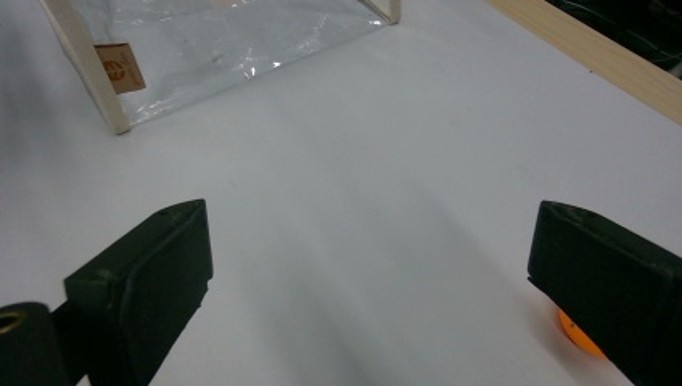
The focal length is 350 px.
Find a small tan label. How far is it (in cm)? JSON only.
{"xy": [121, 68], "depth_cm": 20.7}
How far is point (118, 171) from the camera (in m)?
0.220
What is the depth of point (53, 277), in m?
0.184
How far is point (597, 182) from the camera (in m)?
0.233
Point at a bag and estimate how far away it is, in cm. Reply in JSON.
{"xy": [200, 49], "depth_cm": 28.4}
